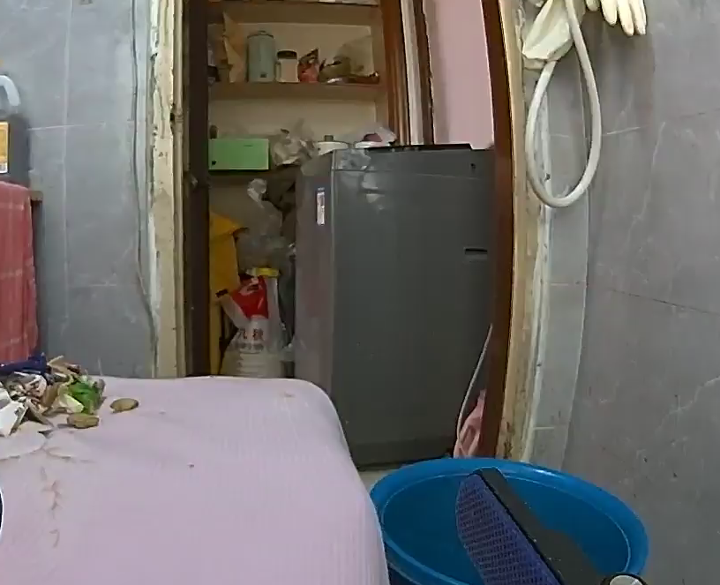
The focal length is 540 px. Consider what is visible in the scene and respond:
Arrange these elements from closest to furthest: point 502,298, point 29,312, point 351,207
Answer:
point 29,312 → point 502,298 → point 351,207

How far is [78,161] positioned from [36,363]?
22.09 inches

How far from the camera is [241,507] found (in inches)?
11.27

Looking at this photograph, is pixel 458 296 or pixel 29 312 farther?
pixel 458 296

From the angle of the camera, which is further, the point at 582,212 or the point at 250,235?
the point at 250,235

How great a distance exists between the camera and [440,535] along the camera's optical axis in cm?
55.4

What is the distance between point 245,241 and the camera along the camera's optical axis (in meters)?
1.936

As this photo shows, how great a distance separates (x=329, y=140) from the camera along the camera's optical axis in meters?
2.227

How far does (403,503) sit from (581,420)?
69.3 centimetres

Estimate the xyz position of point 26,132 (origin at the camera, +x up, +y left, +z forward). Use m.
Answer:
(0.300, 0.581, 0.812)

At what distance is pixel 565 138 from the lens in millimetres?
1029

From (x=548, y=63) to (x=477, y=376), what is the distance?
83.2cm

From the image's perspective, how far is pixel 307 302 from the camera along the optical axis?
1626 millimetres

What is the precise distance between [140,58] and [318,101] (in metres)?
1.448

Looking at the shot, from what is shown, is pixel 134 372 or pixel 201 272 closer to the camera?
pixel 134 372

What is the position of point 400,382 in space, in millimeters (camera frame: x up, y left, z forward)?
(-234, -110, 1424)

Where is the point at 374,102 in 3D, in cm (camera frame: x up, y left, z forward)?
(82.5, -9.2, 229.1)

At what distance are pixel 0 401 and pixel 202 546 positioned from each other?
0.248 m

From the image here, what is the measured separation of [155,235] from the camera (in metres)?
0.908

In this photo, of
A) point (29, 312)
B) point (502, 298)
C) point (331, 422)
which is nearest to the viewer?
point (331, 422)

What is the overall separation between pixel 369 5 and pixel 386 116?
1.665 ft

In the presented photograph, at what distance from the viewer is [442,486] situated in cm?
55.1

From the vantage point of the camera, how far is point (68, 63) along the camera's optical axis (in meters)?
0.826
